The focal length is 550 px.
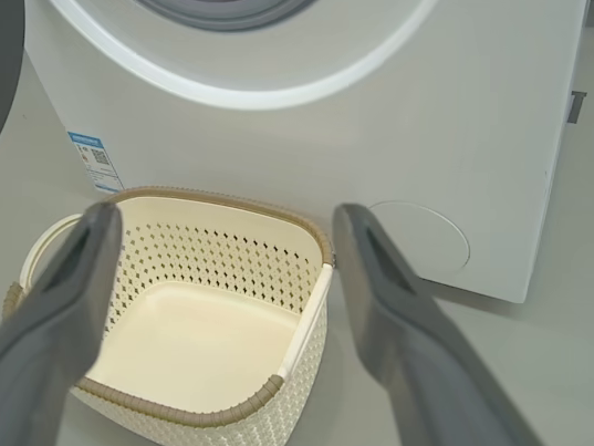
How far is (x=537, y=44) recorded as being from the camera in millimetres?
388

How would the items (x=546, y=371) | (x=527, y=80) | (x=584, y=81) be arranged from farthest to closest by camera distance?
(x=584, y=81) > (x=546, y=371) > (x=527, y=80)

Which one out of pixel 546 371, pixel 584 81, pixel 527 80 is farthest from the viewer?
pixel 584 81

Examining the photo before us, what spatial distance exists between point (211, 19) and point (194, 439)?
36.7 centimetres

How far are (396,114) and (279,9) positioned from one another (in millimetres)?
131

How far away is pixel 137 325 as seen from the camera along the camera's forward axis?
600 millimetres

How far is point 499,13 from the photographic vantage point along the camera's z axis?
38.1cm

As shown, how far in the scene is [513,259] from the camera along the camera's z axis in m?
0.528

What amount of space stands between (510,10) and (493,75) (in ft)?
0.161

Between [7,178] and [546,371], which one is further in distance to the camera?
[7,178]

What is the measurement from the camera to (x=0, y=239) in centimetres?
75.4

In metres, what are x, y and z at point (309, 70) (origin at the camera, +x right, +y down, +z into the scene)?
(0.009, -0.136, 0.480)

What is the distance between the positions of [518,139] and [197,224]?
0.305 m

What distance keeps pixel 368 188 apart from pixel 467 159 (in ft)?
0.310

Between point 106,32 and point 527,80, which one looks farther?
point 106,32

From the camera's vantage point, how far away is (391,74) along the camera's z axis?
438mm

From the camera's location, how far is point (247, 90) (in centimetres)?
51.9

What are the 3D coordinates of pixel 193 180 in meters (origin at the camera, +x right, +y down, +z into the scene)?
(-0.124, -0.052, 0.627)

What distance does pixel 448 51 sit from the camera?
411 mm

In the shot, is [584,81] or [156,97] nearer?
[156,97]

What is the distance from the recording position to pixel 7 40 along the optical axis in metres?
0.492

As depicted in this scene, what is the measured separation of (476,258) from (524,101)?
6.83 inches

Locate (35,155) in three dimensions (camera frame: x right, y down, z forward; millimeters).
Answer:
(-473, -125, 914)
